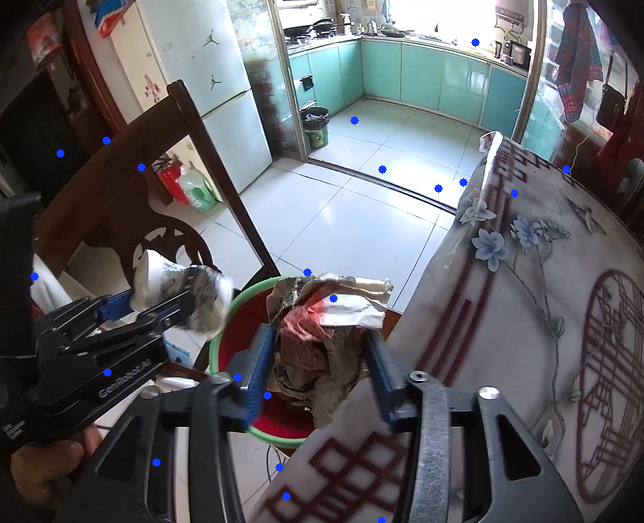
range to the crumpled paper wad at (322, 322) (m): 0.115
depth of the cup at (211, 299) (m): 0.184
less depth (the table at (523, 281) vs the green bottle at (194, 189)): table
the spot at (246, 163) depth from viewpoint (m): 1.501
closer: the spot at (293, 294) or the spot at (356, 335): spot at (356, 335)
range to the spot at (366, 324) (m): 0.113
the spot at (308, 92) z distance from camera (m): 1.646
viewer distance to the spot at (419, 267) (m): 1.112
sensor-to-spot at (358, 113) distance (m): 2.055
